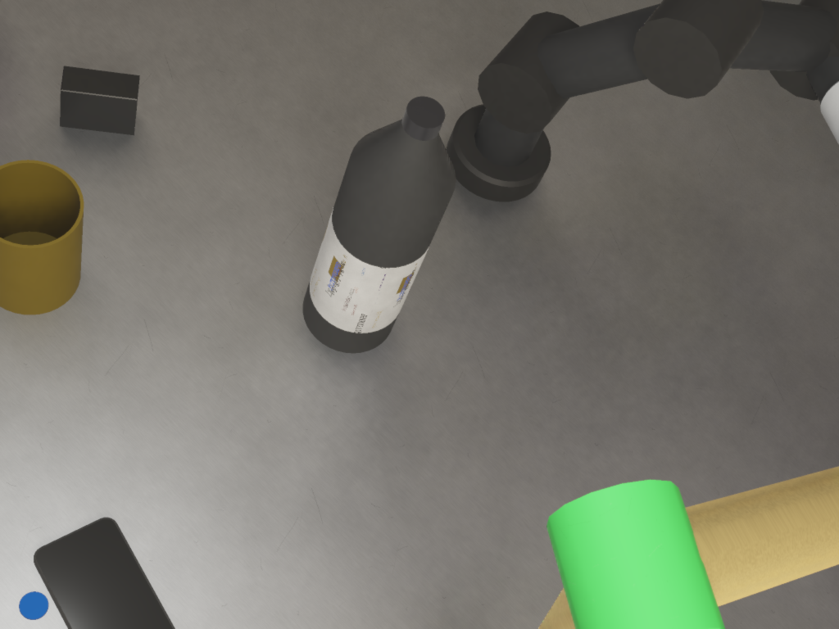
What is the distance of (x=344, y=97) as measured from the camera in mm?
1426

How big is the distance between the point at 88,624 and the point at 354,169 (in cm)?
41.9

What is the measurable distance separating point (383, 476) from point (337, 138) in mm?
369

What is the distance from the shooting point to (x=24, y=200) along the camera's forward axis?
3.983 ft

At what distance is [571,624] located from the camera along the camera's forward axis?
0.69 metres

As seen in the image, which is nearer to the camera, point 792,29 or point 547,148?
point 792,29

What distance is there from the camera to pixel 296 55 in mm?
1438

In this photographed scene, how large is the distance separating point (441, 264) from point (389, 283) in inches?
7.29

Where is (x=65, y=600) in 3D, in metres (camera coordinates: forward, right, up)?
(1.100, -0.283, -0.229)

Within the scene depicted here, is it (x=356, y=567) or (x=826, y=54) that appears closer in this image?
(x=356, y=567)

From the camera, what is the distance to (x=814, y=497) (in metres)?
0.73

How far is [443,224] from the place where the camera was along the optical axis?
1.38 m

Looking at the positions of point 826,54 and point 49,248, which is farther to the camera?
point 826,54

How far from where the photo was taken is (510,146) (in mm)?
1357

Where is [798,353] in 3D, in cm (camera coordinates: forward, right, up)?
(140.1, 38.6, -4.0)

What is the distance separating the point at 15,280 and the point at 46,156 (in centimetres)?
18.1

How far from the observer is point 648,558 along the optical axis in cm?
63.1

